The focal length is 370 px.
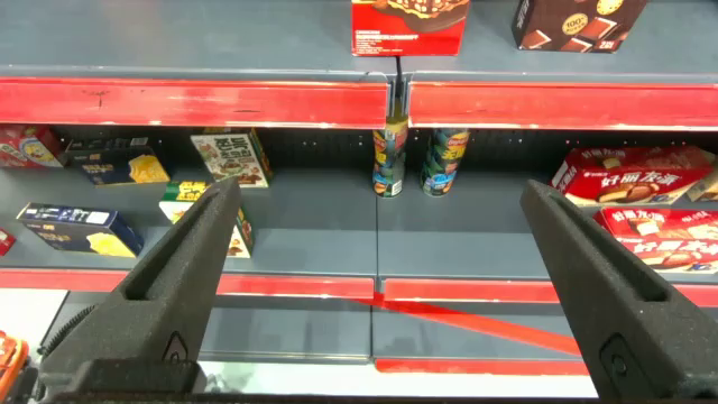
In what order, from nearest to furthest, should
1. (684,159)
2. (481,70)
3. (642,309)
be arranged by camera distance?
(642,309) → (481,70) → (684,159)

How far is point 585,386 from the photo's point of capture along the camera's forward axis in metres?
0.870

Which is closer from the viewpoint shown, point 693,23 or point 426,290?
point 693,23

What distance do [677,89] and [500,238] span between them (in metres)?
0.368

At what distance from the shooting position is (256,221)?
0.670 m

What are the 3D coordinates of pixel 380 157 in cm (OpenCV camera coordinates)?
(3.6, -7.5, 61.6)

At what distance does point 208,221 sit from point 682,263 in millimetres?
712

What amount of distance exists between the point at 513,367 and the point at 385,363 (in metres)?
0.298

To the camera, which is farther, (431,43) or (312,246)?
(312,246)

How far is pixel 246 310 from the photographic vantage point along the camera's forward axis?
0.932 metres

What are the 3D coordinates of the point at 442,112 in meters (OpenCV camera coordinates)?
(0.073, -0.078, 0.322)

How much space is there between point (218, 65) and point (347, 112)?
0.125 metres

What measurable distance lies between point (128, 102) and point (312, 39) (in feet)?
0.592

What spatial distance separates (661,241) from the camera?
0.522m

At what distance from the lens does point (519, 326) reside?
2.878ft

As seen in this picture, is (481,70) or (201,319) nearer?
(201,319)

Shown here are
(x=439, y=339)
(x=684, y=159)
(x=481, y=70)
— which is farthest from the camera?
(x=439, y=339)

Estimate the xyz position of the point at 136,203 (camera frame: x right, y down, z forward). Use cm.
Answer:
(-44.3, 0.2, 72.5)

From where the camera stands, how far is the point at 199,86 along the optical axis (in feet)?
1.067

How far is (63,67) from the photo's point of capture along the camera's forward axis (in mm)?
323

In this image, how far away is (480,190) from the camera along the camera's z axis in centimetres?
69.5

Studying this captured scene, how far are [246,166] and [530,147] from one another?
54.2 cm

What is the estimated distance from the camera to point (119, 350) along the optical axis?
2.56 inches
